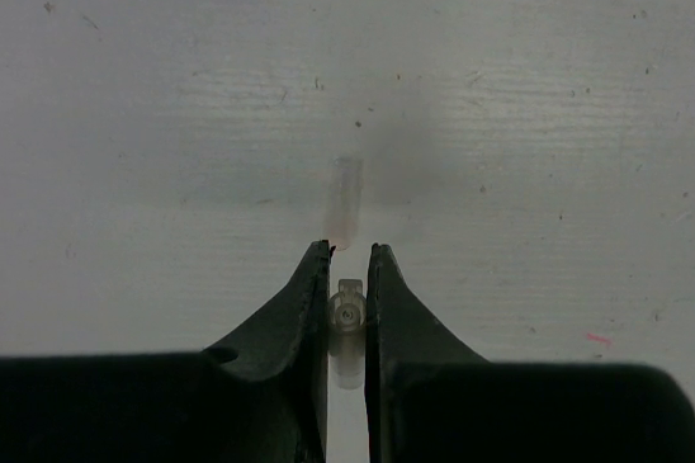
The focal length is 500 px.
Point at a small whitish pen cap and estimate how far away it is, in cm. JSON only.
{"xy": [340, 225], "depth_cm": 18.3}
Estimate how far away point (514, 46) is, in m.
0.154
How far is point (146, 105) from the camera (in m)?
0.164
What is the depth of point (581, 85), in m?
0.159
